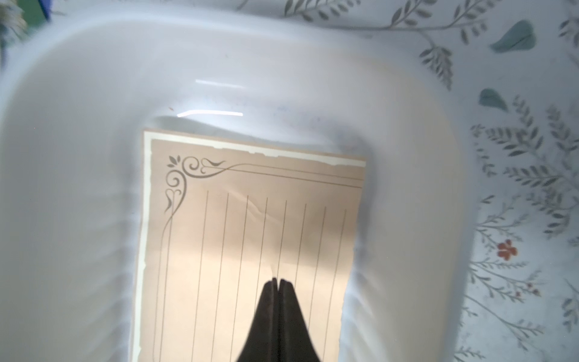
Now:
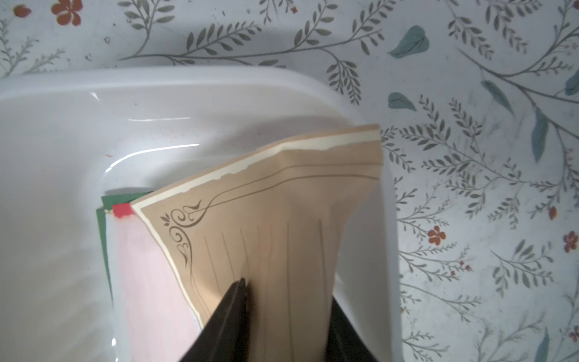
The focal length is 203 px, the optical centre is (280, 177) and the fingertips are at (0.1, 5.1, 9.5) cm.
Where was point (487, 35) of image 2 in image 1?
out of view
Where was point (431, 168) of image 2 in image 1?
[514, 176]
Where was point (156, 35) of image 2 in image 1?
out of view
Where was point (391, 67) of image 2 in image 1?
[490, 61]
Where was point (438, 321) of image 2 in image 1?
[492, 341]
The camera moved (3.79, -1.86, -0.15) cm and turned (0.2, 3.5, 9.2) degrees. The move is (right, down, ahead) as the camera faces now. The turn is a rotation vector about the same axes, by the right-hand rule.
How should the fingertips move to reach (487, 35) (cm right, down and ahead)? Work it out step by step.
Match in image 1: out of view, so can't triangulate
Depth by eye: about 15.2 cm
Right of the camera: about 15.6 cm
Down from the camera: about -10.0 cm
Offset = (right, down, depth) - fingertips = (15.6, -10.0, 15.2) - (0.1, 5.1, 9.5) = (15.5, -15.1, 5.7) cm
Between the fingers? no
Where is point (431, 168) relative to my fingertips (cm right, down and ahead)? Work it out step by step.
Match in image 1: (514, 176)
Lens distortion: small
With the camera's turn undone = (514, 176) rotated by (-0.2, -3.5, -9.2) degrees = (484, 143)
Parallax in x = 484 - 431 = 53 px
Pixels from centre = 484 - 280 = 204 px
Depth = (focal length * move right - pixels from centre * move ahead) / parallax = (203 * 3.79 - 204 * (-0.15)) / 53 = (769.37 - (-30.6)) / 53 = 799.97 / 53 = 15.1 cm
Right of the camera = (x - centre x) * depth / focal length = (431 - 280) * 15.1 / 203 = 11.2 cm
Down from the camera = (y - centre y) * depth / focal length = (168 - 177) * 15.1 / 203 = -0.7 cm
Offset = (right, down, depth) - fingertips = (11.2, -0.7, 15.1) - (0.1, 5.1, 9.5) = (11.1, -5.8, 5.6) cm
Between the fingers? no
